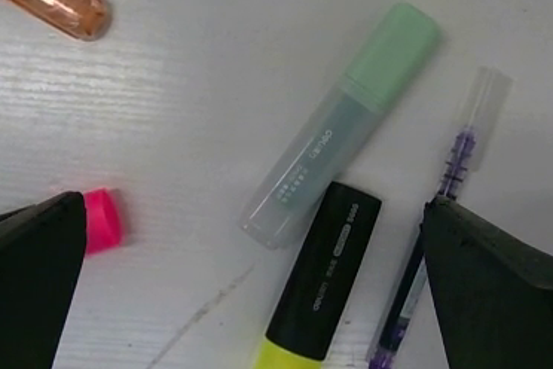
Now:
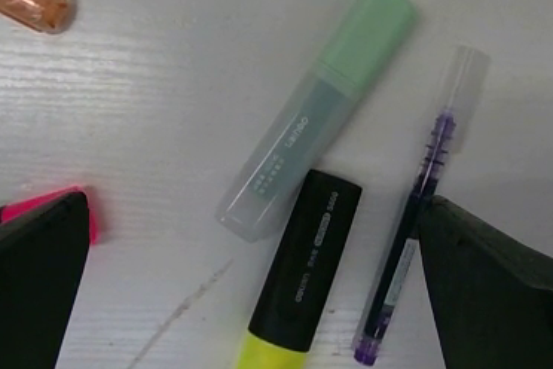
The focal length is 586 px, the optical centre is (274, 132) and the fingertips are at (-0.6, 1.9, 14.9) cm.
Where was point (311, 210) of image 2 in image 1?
[331, 221]
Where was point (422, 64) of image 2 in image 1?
[445, 83]
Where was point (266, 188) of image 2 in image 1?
[289, 197]
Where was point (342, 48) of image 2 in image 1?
[368, 64]
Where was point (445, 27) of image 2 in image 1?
[468, 48]
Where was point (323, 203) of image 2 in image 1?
[343, 214]
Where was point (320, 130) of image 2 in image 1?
[343, 143]
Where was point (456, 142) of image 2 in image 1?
[475, 160]
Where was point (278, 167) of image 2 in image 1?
[301, 177]
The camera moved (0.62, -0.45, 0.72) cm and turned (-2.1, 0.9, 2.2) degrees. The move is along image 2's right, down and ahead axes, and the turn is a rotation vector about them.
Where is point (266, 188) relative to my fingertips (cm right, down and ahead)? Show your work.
In image 1: (289, 197)
Lens distortion: small, but the point shifts too little to triangulate reliably
Depth ≈ 24.2 cm
Right of the camera = (x − centre x) × depth ÷ focal length = (266 − 274) × 24.2 ÷ 586 = -0.3 cm
Down from the camera = (y − centre y) × depth ÷ focal length = (188 − 132) × 24.2 ÷ 586 = 2.3 cm
Offset = (right, down, depth) − fingertips = (-0.3, 2.3, 24.2) − (-0.6, 1.9, 14.9) = (0.3, 0.4, 9.3) cm
Between the fingers? no
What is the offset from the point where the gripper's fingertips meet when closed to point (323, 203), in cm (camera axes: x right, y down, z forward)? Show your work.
In image 1: (343, 214)
Lens distortion: small
With the camera's turn undone = (343, 214) rotated by (2.1, -0.9, -2.2) degrees = (336, 190)
Shift in x = 336 − 323 = 13 px
Pixels from centre = 336 − 274 = 62 px
Depth = (focal length × move right − pixels from centre × move ahead) ÷ shift = (586 × 0.62 − 62 × 0.72) ÷ 13 = (363.32 − 44.64) ÷ 13 = 318.68 ÷ 13 = 24.5 cm
Right of the camera = (x − centre x) × depth ÷ focal length = (323 − 274) × 24.5 ÷ 586 = 2.0 cm
Down from the camera = (y − centre y) × depth ÷ focal length = (203 − 132) × 24.5 ÷ 586 = 3.0 cm
Offset = (right, down, depth) − fingertips = (2.0, 3.0, 24.5) − (-0.6, 1.9, 14.9) = (2.6, 1.1, 9.6) cm
Between the fingers? no
